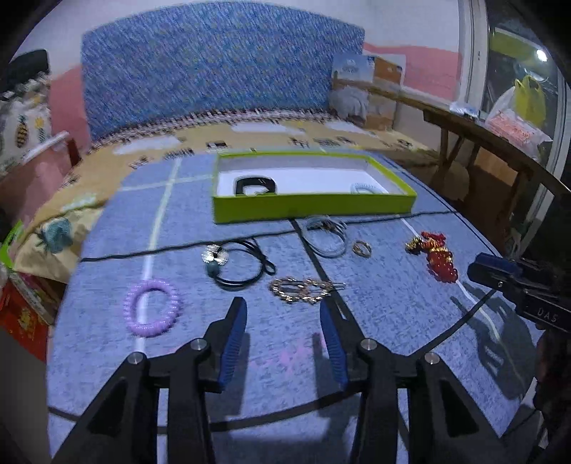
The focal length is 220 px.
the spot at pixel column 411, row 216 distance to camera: 11 inches.
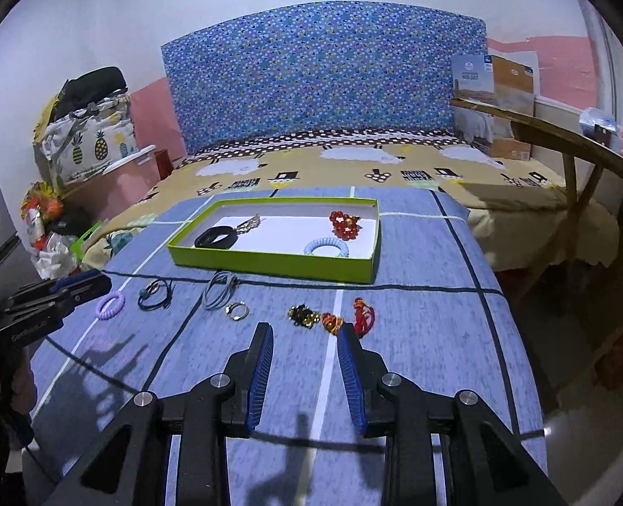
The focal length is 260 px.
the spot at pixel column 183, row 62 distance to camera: 44 inches.
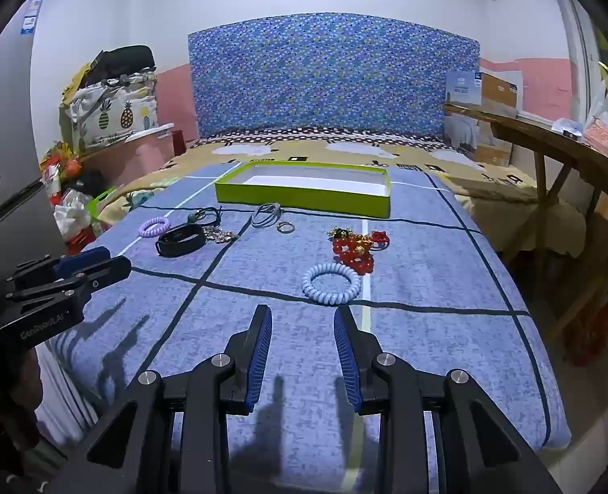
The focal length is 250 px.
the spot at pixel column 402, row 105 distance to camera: 52 inches.
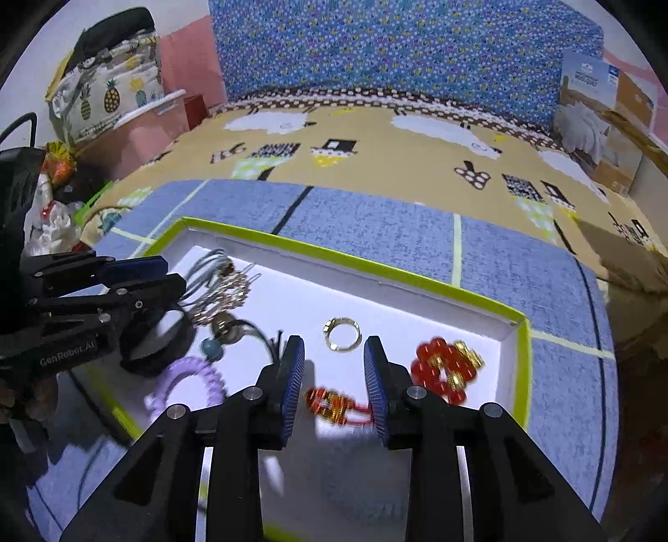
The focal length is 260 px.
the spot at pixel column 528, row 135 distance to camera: 28 inches.
